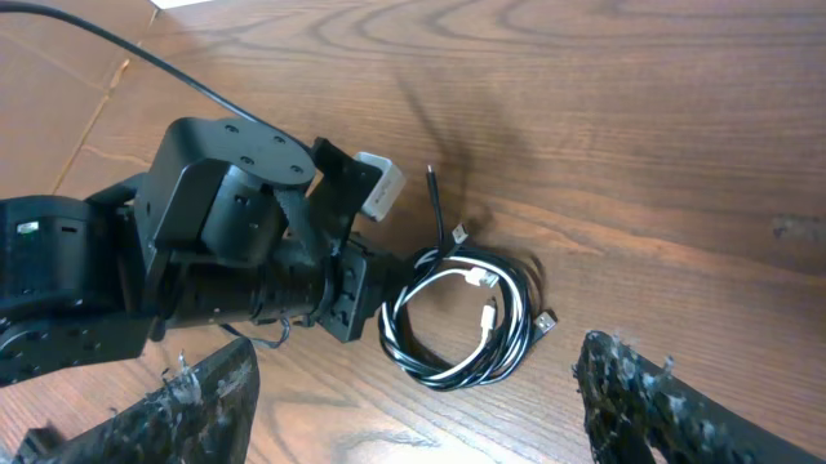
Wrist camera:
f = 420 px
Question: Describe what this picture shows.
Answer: A black robot arm reaches in from the left beside a coil of black and white cables on a brown wooden surface, with two dark gripper fingers at the bottom edge.

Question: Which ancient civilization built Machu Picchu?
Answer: The Inca

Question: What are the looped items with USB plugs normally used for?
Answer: Charging devices or transferring data

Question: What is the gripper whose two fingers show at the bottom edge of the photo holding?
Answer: It isn't holding anything; its fingers are apart and empty.

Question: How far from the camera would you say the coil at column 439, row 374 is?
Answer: around 337 mm

